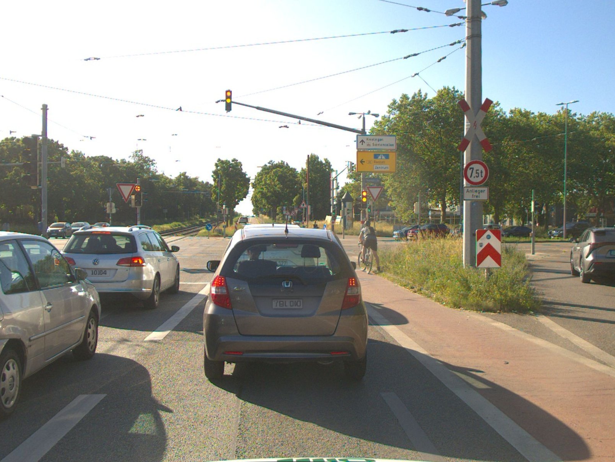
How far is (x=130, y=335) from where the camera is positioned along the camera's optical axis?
339 inches

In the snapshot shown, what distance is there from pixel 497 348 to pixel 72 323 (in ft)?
17.3

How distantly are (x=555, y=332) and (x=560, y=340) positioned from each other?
79 cm

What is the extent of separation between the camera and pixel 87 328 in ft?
22.5

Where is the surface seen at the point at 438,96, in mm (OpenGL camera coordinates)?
(16034, 15622, -76285)

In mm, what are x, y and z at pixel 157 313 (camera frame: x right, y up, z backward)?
(-2696, -1405, -11057)

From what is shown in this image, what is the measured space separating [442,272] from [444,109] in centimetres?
6403

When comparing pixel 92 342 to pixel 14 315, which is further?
pixel 92 342

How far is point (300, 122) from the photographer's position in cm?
2516

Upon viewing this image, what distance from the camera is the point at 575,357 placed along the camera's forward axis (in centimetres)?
771

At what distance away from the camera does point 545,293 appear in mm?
15392

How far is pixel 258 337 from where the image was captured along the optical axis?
5.84 m

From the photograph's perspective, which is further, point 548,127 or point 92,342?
point 548,127

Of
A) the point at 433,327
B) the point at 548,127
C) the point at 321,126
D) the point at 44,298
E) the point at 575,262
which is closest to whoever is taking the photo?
the point at 44,298

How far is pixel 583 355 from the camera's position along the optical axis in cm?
789

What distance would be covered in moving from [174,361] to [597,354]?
530 cm

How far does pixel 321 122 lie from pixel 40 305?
80.6ft

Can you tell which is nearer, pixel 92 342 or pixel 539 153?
pixel 92 342

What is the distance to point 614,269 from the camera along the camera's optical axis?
58.0 ft

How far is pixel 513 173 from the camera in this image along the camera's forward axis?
251ft

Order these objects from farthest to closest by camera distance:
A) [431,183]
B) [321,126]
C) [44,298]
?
[431,183] → [321,126] → [44,298]

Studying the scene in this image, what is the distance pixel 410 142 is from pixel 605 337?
6793 centimetres

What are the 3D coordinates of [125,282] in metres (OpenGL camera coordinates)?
(-3.15, -0.85, -10.67)
